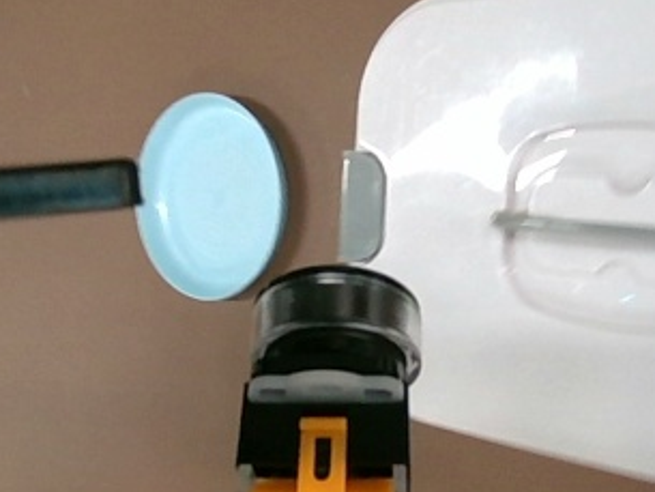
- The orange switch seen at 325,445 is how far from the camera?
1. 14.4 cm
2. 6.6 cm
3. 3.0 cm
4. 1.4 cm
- 1
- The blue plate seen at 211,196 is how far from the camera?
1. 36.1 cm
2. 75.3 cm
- 2
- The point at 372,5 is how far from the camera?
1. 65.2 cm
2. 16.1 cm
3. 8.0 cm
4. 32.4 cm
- 1
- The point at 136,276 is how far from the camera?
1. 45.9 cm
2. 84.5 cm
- 2
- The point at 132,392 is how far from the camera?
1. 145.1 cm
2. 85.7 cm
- 2
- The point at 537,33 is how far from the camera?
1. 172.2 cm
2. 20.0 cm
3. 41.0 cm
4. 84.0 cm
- 3
